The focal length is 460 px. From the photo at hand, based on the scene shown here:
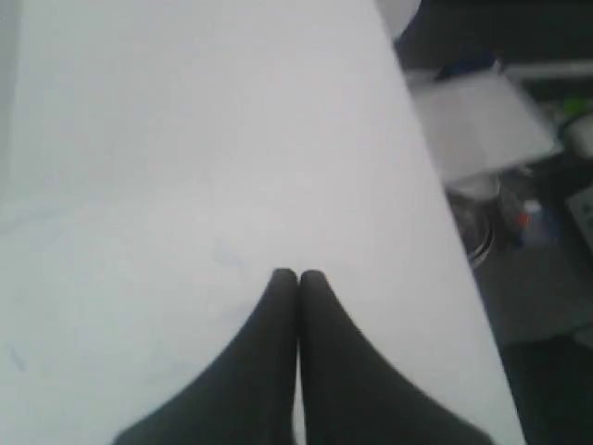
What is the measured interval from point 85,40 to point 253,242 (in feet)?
0.861

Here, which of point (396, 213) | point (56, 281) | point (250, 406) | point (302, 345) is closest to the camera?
point (250, 406)

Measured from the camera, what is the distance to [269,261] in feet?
1.222

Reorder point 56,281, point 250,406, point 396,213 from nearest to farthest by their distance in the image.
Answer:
point 250,406 → point 56,281 → point 396,213

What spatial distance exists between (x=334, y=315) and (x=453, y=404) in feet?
0.981

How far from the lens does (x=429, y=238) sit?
1.350 feet

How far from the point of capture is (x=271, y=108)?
445 millimetres

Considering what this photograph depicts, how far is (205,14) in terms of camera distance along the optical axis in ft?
1.594

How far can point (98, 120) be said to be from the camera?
0.407m

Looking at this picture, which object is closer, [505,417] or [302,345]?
[302,345]

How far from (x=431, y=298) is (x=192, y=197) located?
21.8cm

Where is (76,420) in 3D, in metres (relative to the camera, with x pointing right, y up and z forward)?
(-0.145, -0.143, 0.305)

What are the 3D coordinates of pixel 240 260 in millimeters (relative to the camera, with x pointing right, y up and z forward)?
(-44, -46, 369)

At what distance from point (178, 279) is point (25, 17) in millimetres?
308

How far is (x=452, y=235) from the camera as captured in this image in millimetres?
423

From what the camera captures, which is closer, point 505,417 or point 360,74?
point 505,417

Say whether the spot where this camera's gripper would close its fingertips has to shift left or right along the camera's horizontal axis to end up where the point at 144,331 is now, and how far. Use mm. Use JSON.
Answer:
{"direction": "left", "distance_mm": 111}

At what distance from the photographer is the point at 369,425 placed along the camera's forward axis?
0.200ft

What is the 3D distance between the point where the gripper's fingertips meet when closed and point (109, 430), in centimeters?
25.1

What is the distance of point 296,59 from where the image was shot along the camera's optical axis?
481 mm

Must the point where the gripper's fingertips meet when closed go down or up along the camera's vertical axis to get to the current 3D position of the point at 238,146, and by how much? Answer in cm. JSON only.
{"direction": "up", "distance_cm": 8.6}

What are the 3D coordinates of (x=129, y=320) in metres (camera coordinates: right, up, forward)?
(-0.121, -0.084, 0.335)

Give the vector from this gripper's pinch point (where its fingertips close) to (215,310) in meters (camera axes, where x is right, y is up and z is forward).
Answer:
(-0.062, -0.047, 0.228)

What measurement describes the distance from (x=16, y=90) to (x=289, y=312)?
0.411 meters

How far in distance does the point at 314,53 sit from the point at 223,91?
114 mm

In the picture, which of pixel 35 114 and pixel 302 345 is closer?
pixel 302 345

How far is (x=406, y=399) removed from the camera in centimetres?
6.9
